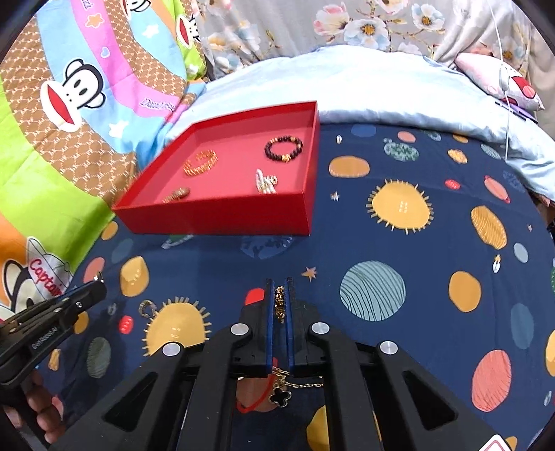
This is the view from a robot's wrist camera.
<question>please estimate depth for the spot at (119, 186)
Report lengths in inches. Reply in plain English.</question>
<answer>I'd say 13.3 inches.</answer>
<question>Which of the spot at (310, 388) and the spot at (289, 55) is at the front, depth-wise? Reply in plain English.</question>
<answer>It looks like the spot at (310, 388) is nearer.</answer>
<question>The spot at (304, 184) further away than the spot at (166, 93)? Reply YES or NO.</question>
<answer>NO</answer>
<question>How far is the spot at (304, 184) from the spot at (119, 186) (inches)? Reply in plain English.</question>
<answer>Roughly 14.6 inches.</answer>
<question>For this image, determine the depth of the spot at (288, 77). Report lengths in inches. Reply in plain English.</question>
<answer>Approximately 22.6 inches.</answer>
